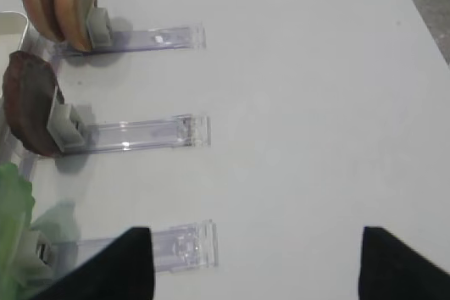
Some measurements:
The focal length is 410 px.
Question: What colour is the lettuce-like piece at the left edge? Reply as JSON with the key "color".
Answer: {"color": "green"}

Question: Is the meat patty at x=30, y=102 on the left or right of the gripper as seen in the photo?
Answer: Left.

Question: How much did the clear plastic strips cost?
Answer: Can't tell from the photo.

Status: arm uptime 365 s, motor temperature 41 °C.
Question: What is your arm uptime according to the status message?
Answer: The arm uptime is 365 s.

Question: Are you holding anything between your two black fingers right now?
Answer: No, nothing.

